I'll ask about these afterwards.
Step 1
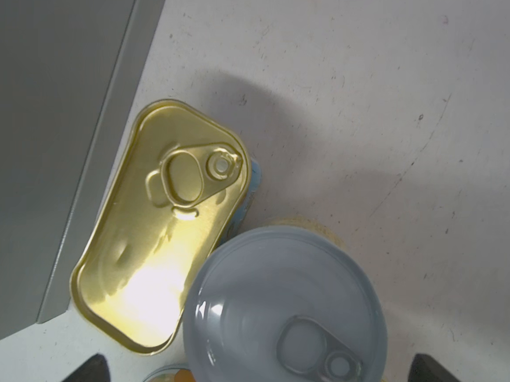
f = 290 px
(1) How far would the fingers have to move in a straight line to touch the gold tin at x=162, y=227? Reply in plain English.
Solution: Distance from the fingertips to the gold tin at x=162, y=227: 6.6 cm.
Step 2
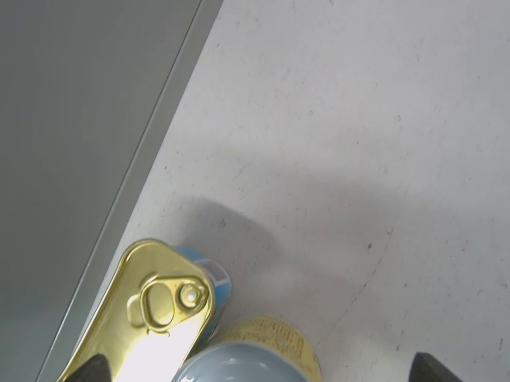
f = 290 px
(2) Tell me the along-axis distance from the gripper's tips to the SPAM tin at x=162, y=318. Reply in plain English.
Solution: Looking down the gripper's axis, the fingertips are behind the SPAM tin at x=162, y=318 by 4.5 cm.
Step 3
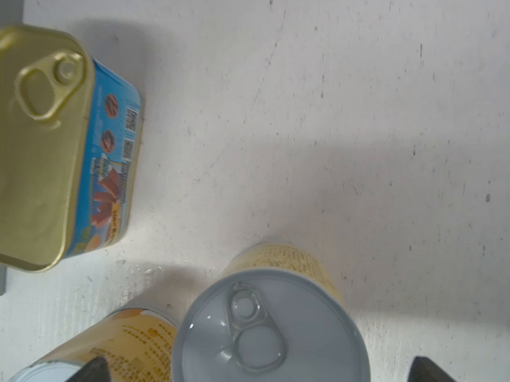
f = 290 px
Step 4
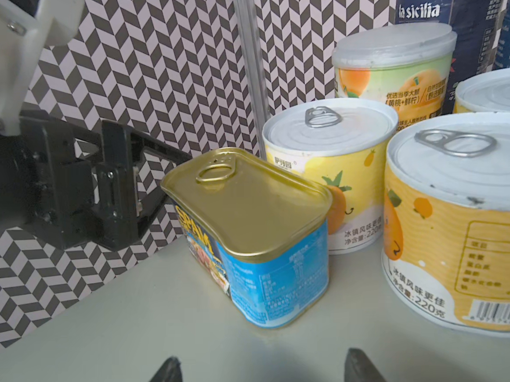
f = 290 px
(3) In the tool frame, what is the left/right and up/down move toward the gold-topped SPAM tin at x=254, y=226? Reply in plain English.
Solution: In the wrist camera view, aligning the jaws with the gold-topped SPAM tin at x=254, y=226 takes a move of 0.1 cm right and 2.3 cm up.
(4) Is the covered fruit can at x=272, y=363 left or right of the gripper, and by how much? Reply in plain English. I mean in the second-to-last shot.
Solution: The left/right gap between the gripper fingers and the covered fruit can at x=272, y=363 measures 0.7 cm right.
